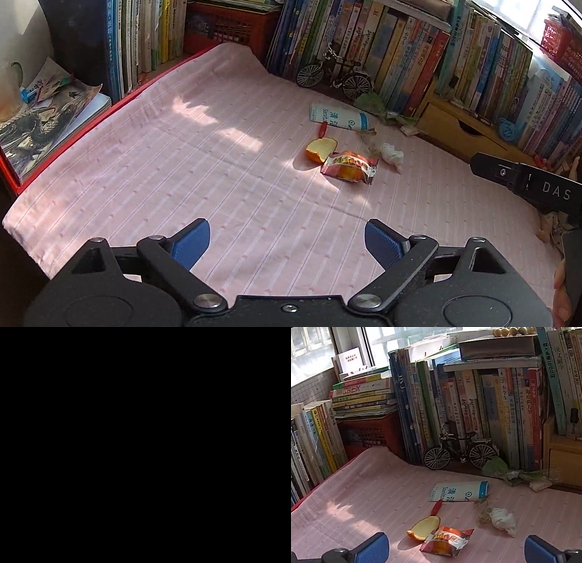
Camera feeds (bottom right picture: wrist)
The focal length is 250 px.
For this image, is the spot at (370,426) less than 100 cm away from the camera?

Yes.

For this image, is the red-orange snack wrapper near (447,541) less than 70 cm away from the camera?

Yes.

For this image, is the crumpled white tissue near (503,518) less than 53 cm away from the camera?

Yes.

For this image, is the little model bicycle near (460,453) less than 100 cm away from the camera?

Yes.

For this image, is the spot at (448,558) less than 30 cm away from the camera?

No.

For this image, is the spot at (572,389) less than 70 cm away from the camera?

Yes.

